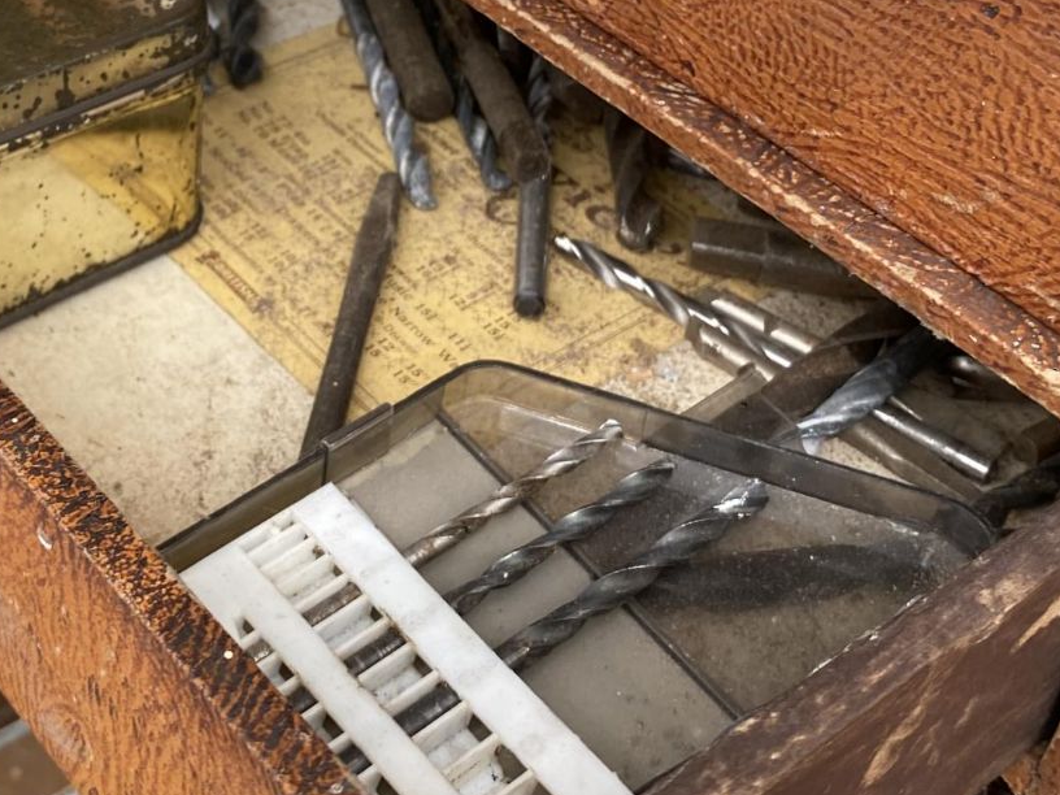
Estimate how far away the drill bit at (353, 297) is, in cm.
67.5
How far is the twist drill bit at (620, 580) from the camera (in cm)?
53.7
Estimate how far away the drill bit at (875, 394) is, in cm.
58.8
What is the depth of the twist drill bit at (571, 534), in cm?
55.2
